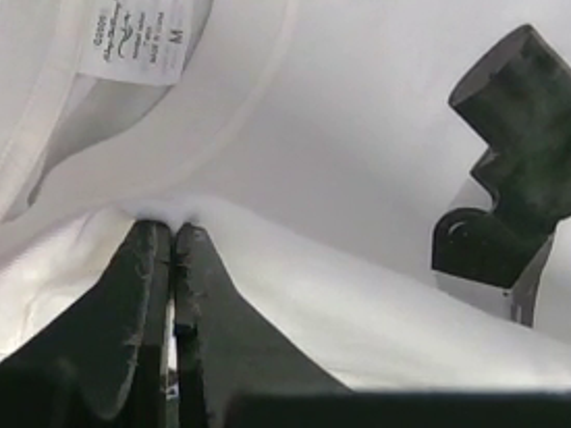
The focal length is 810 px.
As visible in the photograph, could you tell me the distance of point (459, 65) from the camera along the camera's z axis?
0.894ft

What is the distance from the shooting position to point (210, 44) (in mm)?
248

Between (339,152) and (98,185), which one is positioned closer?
(98,185)

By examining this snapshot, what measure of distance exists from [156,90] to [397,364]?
0.365 ft

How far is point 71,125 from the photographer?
9.18 inches

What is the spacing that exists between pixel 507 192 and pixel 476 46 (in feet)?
0.179

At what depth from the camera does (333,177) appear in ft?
0.914

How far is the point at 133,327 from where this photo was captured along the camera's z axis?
0.311 ft

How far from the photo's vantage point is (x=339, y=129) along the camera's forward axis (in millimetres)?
272

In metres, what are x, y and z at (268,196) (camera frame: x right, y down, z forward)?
(-0.006, -0.006, 0.276)

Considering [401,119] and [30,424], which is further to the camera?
[401,119]

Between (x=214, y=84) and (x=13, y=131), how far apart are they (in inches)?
2.59

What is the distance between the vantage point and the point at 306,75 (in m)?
0.262

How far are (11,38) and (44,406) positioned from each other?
20.9 centimetres

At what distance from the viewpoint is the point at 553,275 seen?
31.3cm

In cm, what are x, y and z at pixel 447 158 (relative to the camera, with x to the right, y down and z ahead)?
(5.5, -1.9, 28.4)

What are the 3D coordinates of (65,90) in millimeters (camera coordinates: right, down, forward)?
(-63, -35, 224)

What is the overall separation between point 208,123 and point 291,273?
2.64 inches

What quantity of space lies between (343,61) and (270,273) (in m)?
0.085

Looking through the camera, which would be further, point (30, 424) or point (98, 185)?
point (98, 185)

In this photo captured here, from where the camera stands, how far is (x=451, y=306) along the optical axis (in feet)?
0.848

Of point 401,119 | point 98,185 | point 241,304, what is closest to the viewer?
point 241,304

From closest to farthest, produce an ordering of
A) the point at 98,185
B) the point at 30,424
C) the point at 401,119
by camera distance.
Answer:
the point at 30,424, the point at 98,185, the point at 401,119
